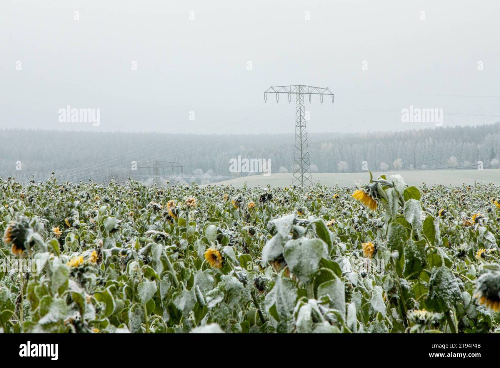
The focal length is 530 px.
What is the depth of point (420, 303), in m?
2.46
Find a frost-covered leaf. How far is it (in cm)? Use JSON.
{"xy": [304, 256], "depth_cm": 175.8}
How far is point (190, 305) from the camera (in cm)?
247.2
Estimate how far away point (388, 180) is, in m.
2.35
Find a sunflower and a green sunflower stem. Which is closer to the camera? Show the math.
Sunflower: pixel (17, 235), depth ≈ 198.8 cm
Green sunflower stem: pixel (21, 300), depth ≈ 254.9 cm
Compare the depths: 198.8 < 254.9
Answer: sunflower
